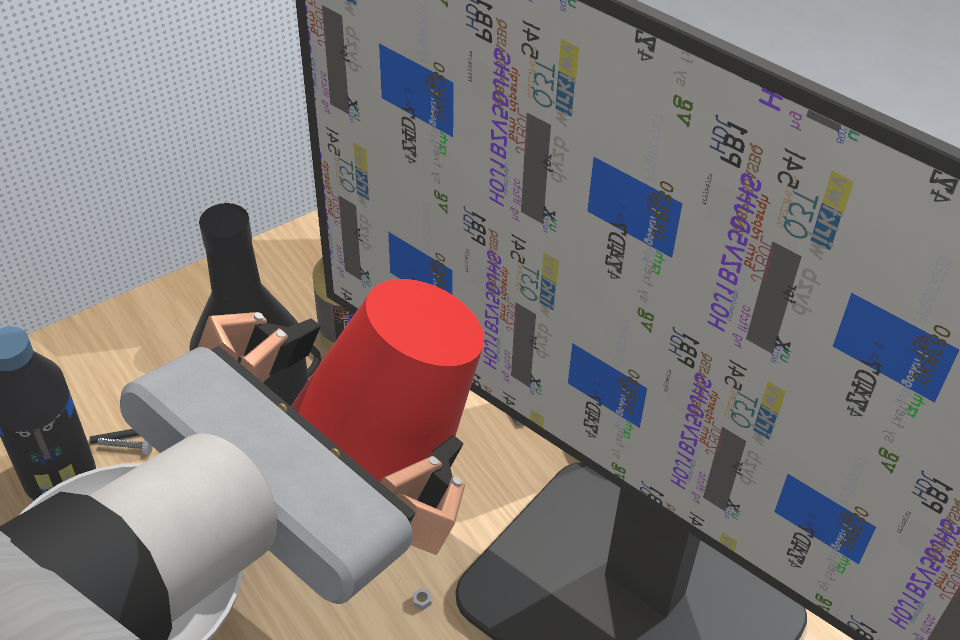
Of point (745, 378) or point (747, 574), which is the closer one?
point (745, 378)

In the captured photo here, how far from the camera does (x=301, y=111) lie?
1.470m

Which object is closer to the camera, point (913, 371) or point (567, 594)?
point (913, 371)

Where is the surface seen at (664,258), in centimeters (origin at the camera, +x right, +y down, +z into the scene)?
(9.8, -3.3, 67.5)

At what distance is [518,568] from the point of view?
0.947m

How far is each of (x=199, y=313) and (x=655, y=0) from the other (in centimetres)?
167.7

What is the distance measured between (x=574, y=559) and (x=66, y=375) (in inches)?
17.97

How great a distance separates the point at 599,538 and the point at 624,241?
0.348 metres

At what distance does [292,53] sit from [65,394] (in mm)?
600

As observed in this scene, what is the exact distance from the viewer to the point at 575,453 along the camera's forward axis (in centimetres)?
85.1

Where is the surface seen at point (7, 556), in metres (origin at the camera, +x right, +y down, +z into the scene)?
(-0.165, 0.083, 0.445)

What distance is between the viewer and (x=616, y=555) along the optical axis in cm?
91.6

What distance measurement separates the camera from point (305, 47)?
775 mm

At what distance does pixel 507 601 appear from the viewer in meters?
0.929

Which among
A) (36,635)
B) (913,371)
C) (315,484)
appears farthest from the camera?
(913,371)

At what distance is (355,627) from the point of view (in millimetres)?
924

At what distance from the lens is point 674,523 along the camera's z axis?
2.760 feet
